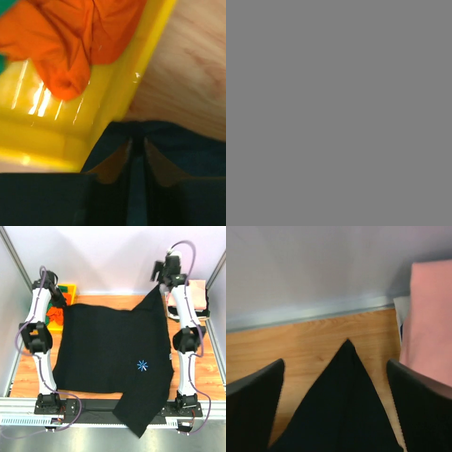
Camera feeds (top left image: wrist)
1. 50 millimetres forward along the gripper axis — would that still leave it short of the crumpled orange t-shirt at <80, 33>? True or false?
true
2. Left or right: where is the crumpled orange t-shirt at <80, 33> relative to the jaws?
left
